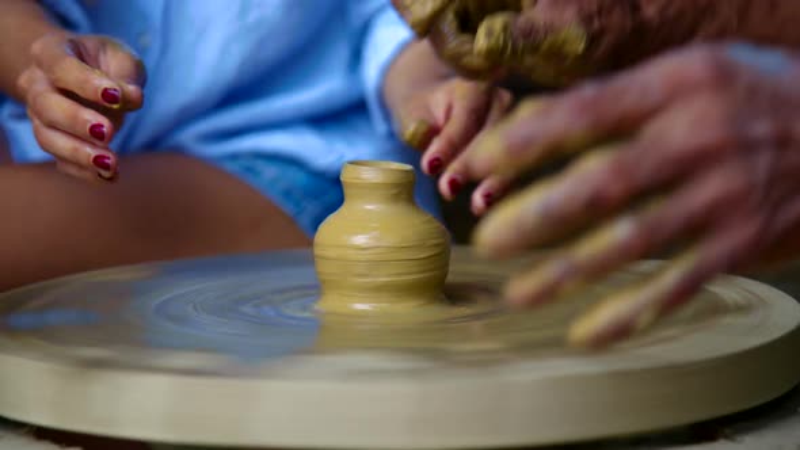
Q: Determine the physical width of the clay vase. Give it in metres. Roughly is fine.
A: 0.07 m
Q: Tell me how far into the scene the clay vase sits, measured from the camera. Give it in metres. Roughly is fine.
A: 0.86 m
